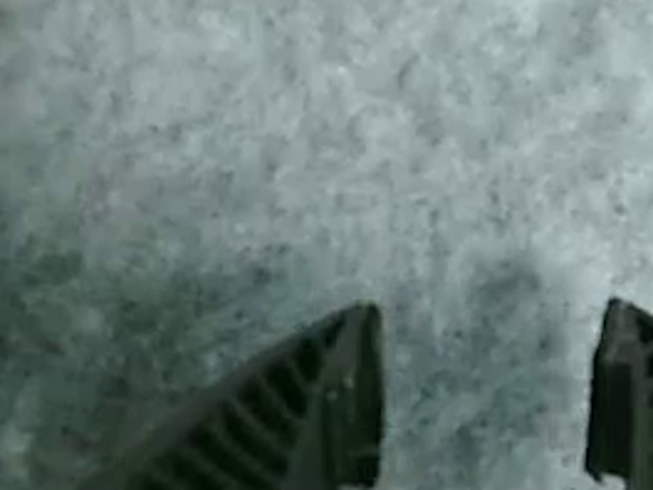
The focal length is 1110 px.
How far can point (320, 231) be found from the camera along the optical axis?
13.8 cm

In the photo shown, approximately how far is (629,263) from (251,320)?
46 millimetres

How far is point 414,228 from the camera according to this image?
5.36 inches

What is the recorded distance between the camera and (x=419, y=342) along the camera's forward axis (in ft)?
0.44

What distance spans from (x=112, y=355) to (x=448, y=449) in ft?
0.14

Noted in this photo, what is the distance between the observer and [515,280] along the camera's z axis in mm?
133

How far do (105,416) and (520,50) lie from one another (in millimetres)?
67

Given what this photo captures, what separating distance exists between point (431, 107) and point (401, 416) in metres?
0.04

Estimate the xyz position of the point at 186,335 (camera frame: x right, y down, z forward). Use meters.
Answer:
(-0.017, 0.011, 0.141)

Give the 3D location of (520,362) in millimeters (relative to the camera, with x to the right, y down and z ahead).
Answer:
(23, 14, 133)

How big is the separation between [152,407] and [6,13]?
5.4 cm

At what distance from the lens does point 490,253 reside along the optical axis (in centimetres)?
13.4

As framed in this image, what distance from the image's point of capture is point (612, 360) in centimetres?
11.3

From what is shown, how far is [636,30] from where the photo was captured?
13.2 centimetres

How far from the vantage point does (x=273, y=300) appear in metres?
0.14

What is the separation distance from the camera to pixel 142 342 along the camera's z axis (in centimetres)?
14.2

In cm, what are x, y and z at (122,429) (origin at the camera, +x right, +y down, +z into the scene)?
(-2.4, 2.2, 14.3)

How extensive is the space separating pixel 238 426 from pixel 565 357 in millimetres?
42
